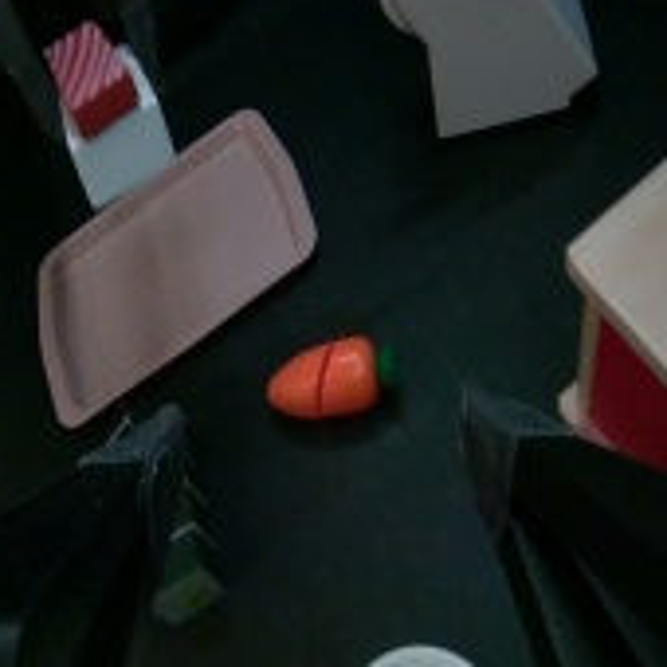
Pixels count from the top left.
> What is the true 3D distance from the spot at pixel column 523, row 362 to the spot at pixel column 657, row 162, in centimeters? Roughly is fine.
Straight-line distance, the spot at pixel column 523, row 362 to the spot at pixel column 657, row 162: 14cm.
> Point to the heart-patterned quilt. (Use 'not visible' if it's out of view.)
not visible
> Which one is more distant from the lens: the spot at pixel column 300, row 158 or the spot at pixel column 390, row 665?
Given the spot at pixel column 300, row 158 and the spot at pixel column 390, row 665, the farther one from the lens is the spot at pixel column 300, row 158.
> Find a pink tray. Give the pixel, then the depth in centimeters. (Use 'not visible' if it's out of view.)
column 174, row 249, 50cm
